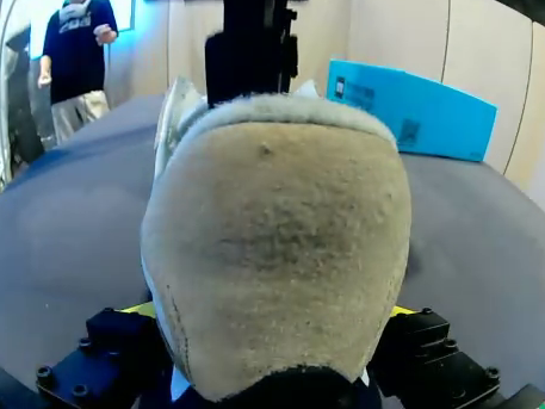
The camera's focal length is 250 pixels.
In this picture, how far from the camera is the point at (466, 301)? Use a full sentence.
In this image, the depth of the point at (466, 301) is roughly 14 centimeters.

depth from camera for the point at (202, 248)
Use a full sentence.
In this image, the depth of the point at (202, 248) is roughly 5 centimeters.

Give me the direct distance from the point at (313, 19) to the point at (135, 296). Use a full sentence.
The straight-line distance between the point at (313, 19) and the point at (135, 296) is 185 centimeters.

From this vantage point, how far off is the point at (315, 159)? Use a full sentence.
The z-distance from the camera to the point at (315, 159) is 5 centimeters.

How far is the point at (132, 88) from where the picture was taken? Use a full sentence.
The z-distance from the camera to the point at (132, 88) is 165 centimeters.

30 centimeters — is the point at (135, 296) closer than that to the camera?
Yep

